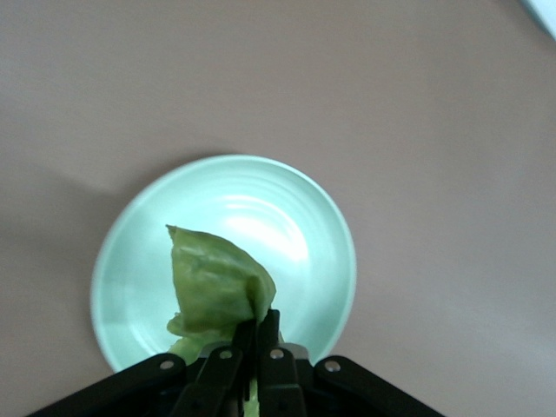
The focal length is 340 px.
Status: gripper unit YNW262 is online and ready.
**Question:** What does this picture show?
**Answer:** A black gripper holds a green, leafy piece that looks like lettuce over a round pale mint-green plate.

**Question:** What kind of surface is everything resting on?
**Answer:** A plain greyish-beige surface.

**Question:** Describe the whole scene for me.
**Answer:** A round, shiny mint-green plate sits on a plain greyish-beige surface. A black gripper reaches in from the bottom and holds a green leaf above the plate. Part of a pale bluish object shows in the top right corner.

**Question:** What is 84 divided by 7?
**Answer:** 84 divided by 7 is 12.

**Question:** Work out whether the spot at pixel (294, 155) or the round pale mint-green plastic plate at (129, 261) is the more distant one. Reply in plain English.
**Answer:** Comparing the spot at pixel (294, 155) with the round pale mint-green plastic plate at (129, 261), the object at greater depth is the spot at pixel (294, 155).

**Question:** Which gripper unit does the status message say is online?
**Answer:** The status message says unit YNW262 is online.

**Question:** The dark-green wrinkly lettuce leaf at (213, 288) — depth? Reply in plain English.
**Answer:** The range from the camera to the dark-green wrinkly lettuce leaf at (213, 288) is 14.7cm.

